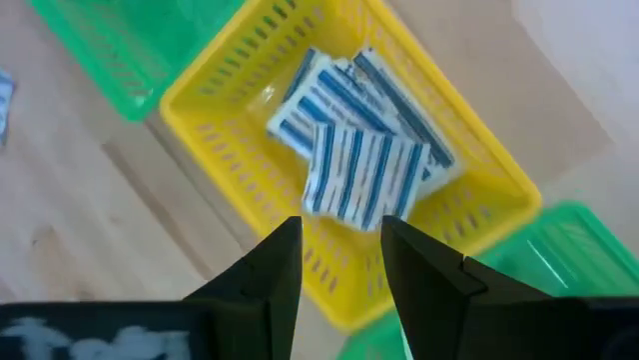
Pixel [278, 70] is how far from the camera? No need to be exact. Reply in plain English.
About 0.20 meters.
Give me the direct distance from pixel [582, 163] to pixel [617, 292]. No need to be exact. Reply in plain English.
They're about 0.07 meters apart.
Can you tell how far pixel [617, 292] is from the camera? No need to be exact. Reply in plain English.
Maybe 0.16 meters.
